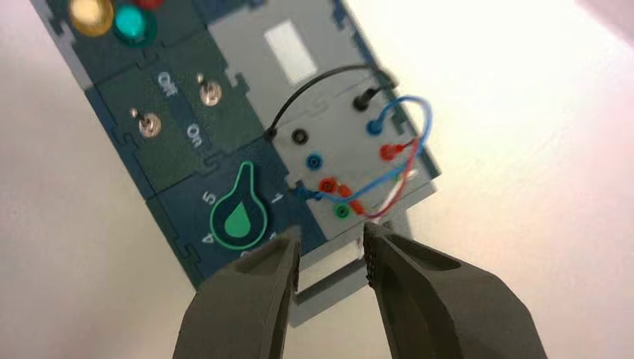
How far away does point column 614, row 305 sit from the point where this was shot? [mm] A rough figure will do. Roughly 362 millimetres.
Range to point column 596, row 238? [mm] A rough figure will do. Roughly 361 millimetres.
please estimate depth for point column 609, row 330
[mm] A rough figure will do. Roughly 361 millimetres.
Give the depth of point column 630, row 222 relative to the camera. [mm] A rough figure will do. Roughly 364 millimetres.
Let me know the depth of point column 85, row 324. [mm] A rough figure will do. Roughly 324 millimetres.
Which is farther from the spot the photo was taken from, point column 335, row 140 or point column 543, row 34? Point column 543, row 34.
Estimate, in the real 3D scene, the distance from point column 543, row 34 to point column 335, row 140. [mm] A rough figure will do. Roughly 296 millimetres.
